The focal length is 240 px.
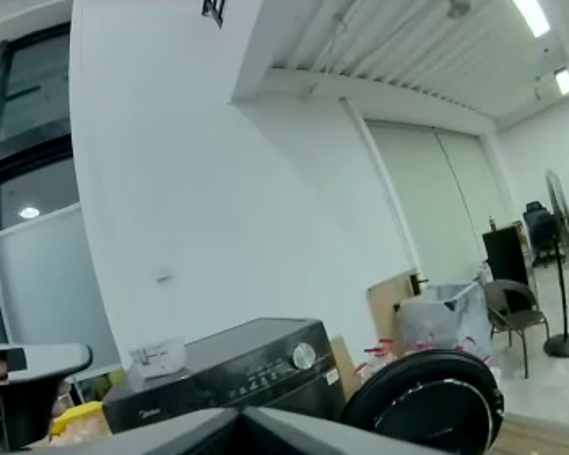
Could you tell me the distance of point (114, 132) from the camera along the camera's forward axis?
139.9cm

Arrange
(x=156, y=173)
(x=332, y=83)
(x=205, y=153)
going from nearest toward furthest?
(x=156, y=173) → (x=205, y=153) → (x=332, y=83)

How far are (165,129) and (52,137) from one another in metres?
0.978

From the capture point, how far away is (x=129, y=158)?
138.3cm

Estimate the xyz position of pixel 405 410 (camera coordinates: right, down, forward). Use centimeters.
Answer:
(31.5, 41.6, 47.0)

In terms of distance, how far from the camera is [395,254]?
6.588 feet

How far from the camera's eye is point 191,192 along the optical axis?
4.811 ft

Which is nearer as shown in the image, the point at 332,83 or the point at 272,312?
the point at 272,312

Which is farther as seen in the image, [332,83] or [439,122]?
[439,122]

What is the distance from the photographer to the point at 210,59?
190.4cm

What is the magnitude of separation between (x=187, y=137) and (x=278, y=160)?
646 millimetres

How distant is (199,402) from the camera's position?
414 millimetres

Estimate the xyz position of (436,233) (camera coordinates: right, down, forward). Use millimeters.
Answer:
(1681, 3, 2613)

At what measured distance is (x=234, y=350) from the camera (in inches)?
21.40

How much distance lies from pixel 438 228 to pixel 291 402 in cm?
278.0

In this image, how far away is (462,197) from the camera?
3.104m

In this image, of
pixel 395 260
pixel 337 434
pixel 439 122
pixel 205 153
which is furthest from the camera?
pixel 439 122

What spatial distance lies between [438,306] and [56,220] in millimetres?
2747

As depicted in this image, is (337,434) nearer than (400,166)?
Yes

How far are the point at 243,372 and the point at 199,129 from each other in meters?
1.617

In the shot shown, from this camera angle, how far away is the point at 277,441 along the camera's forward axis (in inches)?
2.62

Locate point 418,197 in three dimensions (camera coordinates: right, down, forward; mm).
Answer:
(1459, -367, 2649)

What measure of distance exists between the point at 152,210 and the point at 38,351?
1370mm
